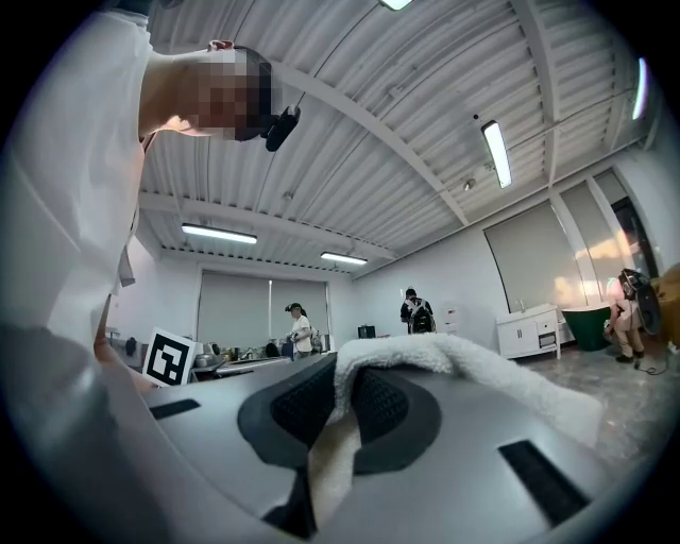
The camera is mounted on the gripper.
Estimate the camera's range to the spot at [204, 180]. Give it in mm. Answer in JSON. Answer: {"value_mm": 1562}
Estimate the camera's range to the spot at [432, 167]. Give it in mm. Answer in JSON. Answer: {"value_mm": 1819}
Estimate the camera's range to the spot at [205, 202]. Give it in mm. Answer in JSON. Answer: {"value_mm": 1882}
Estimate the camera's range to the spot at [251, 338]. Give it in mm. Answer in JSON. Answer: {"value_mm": 3718}
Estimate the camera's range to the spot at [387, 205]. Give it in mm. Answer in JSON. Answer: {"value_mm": 2567}
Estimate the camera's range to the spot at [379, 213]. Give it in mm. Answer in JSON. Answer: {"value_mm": 2747}
